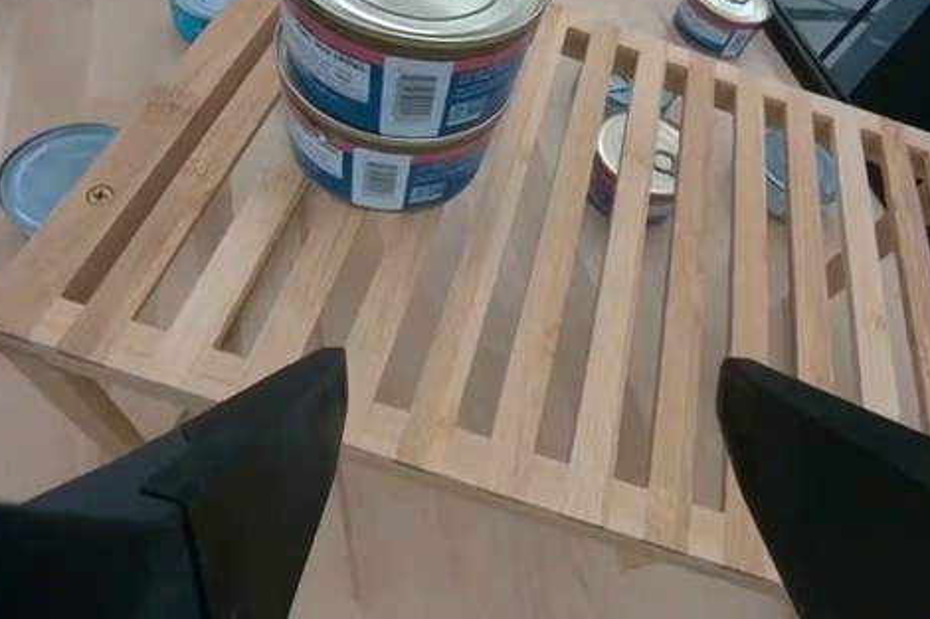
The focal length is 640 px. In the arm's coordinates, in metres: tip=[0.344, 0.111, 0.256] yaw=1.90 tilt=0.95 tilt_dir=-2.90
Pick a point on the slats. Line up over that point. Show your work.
Slats: at (638, 165)
Where the gripper would land: (436, 580)
Offset right in the image ≈ 0.074 m
Offset up in the image ≈ 0.153 m
Image right, in the arm's axes = (cos(yaw), sin(yaw)) = (cos(1.90), sin(1.90)) = (-0.323, 0.946)
Image up, in the arm's axes = (-sin(yaw), cos(yaw)) = (-0.946, -0.323)
Move = offset right * image right + offset up * image up = 0.074 * (-0.323, 0.946) + 0.153 * (-0.946, -0.323) = (-0.169, 0.021) m
New position = tip + move = (0.344, 0.111) + (-0.169, 0.021) = (0.175, 0.132) m
Length of the move = sqrt((-0.169)^2 + 0.021^2) = 0.170 m
Lined up before the move (within 0.02 m)? 0.170 >= 0.02, so no
